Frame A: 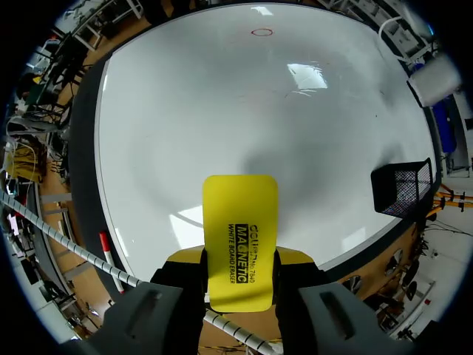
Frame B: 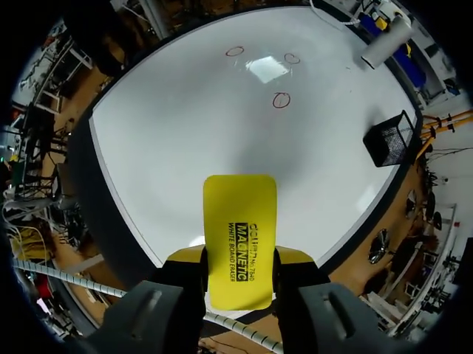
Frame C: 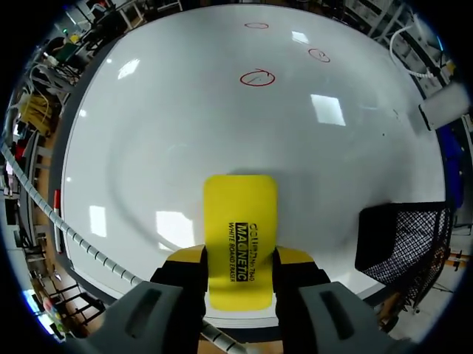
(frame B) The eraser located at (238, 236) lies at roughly 8.9 cm from the camera.
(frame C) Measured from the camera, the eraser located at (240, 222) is 9.4 cm away.
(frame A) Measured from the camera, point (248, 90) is 19.0 cm away.
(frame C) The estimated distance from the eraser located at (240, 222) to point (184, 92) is 14.8 cm.
